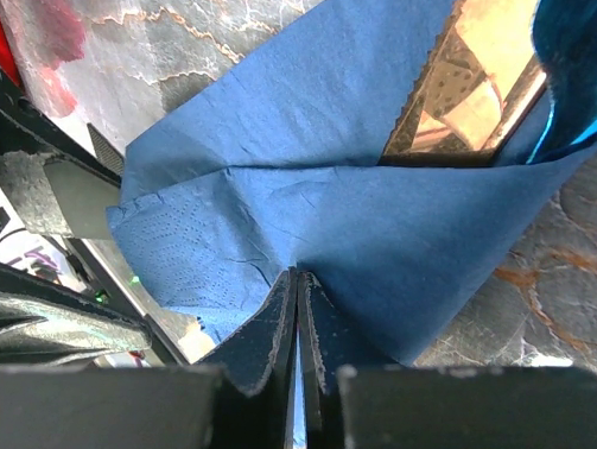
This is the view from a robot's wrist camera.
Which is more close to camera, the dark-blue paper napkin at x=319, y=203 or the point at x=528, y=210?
point at x=528, y=210
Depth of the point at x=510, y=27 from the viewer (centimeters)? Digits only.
6.8
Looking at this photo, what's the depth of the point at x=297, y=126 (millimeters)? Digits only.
110
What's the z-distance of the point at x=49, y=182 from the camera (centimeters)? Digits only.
20.0
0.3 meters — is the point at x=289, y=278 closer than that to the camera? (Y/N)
Y
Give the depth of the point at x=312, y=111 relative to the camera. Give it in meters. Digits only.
0.104
